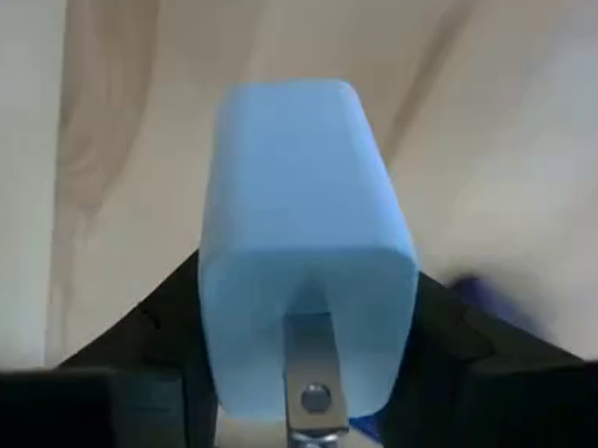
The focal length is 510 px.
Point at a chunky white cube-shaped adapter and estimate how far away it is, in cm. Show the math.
Pixel: (306, 251)
Endpoints: (201, 250), (413, 250)
Apparent size = 413 - 201 = 212 px
True size: about 2.7 cm
Distance from the camera = focal length * true size / apparent size = 510 * 2.7 / 212 = 6.5 cm
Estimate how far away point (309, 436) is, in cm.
5.9
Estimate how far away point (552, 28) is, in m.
0.108
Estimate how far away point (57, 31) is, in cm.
12.2
